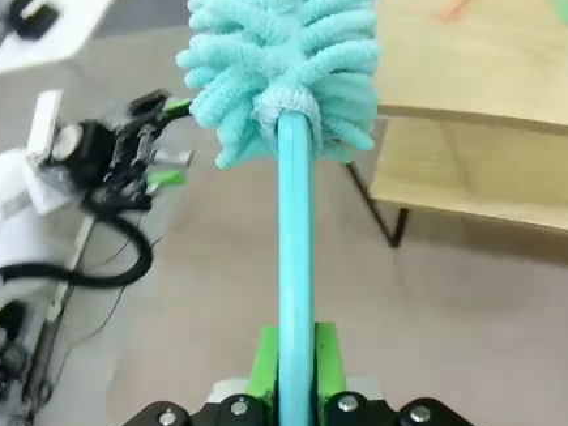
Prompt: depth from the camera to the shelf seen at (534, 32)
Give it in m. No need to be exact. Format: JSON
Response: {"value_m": 0.31}

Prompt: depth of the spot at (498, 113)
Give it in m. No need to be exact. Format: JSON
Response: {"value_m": 0.29}

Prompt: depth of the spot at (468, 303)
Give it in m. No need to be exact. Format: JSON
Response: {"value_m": 0.58}

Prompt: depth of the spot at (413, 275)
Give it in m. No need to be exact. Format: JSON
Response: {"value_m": 0.62}

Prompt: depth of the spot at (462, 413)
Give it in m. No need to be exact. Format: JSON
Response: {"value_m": 0.52}

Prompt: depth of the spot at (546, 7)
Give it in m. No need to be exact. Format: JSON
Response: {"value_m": 0.31}

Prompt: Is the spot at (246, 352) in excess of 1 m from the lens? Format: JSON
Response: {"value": false}

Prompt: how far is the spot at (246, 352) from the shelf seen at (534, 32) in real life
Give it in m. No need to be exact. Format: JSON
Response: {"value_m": 0.55}

